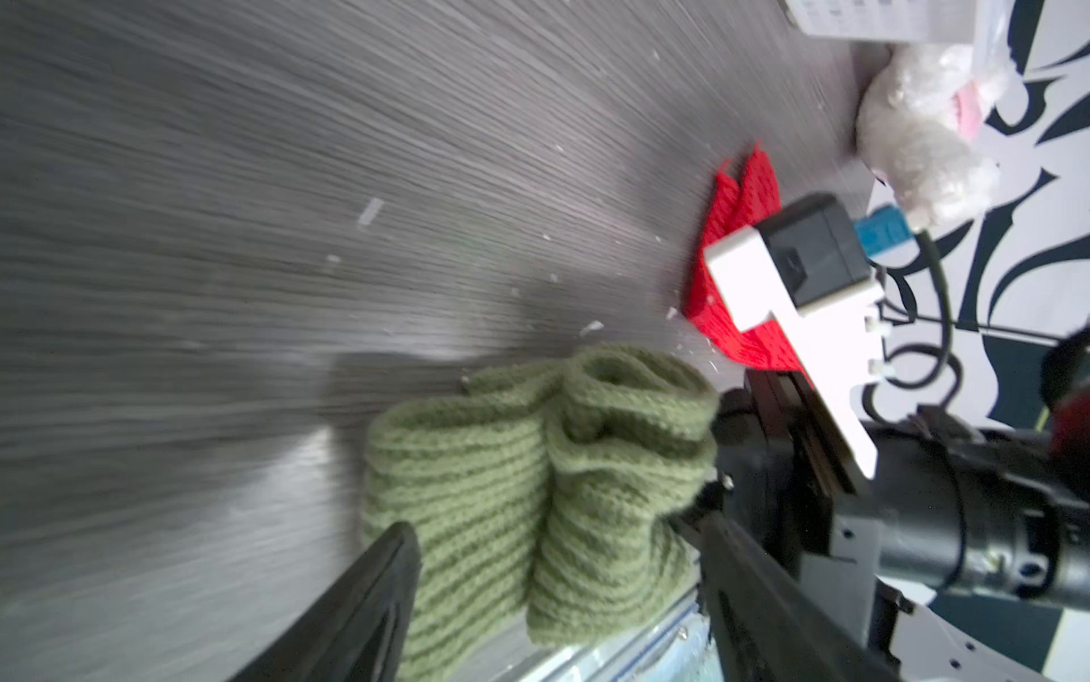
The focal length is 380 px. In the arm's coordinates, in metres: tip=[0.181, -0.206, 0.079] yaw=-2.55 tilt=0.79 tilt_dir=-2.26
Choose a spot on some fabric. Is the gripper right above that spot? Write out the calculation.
Fabric: at (743, 204)
Spot straight below the gripper: (469, 477)
Gap right in the picture ≈ 0.222 m
Gap up in the picture ≈ 0.082 m
Picture right, in the arm's axes = (cos(yaw), sin(yaw)) = (cos(-2.55), sin(-2.55)) = (-0.830, -0.558)
Picture up, in the arm's axes = (-sin(yaw), cos(yaw)) = (0.558, -0.830)
Move = gap right · picture right + gap up · picture up = 0.222 · (-0.830, -0.558) + 0.082 · (0.558, -0.830) = (-0.139, -0.192) m
New position = tip + move = (0.181, -0.206) + (-0.139, -0.192) = (0.042, -0.398) m
Distance to move = √((-0.139)² + (-0.192)²) = 0.237 m
Lined up (within 0.02 m)? 0.237 ≥ 0.02, so no
